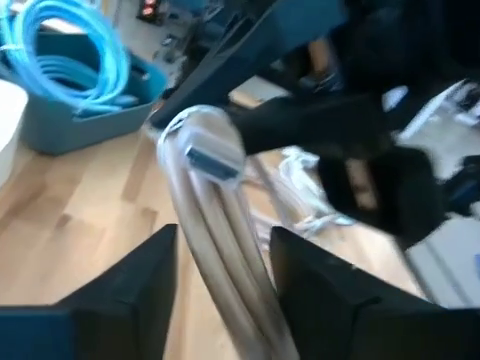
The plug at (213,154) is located 3 cm from the end effector's fingertips.
